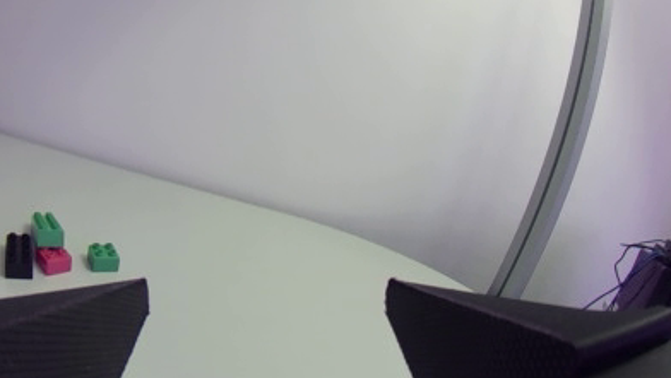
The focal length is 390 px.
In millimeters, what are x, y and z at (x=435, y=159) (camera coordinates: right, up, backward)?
(224, 64, -849)

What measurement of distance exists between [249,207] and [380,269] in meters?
0.282

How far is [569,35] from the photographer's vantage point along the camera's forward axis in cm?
82.8

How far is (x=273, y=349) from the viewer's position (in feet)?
1.189

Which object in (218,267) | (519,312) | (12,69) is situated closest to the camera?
(519,312)

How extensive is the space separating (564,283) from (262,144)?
0.936 meters

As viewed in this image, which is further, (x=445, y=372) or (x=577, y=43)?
(x=577, y=43)

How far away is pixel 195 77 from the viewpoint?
0.709 meters

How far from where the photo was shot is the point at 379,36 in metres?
0.756

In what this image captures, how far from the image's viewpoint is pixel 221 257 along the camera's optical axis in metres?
0.513

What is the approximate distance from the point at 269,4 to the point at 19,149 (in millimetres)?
587

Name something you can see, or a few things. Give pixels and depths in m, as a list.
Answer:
- tucked red brick [53,260]: 0.317 m
- long green brick [48,226]: 0.337 m
- black brick [17,255]: 0.292 m

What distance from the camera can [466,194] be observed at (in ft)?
2.898

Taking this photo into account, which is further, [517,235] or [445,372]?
[517,235]

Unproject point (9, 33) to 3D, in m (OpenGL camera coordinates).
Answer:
(-0.706, 0.357, -0.586)

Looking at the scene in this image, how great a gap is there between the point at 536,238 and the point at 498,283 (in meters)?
0.118

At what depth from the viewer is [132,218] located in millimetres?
524

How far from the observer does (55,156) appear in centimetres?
62.9
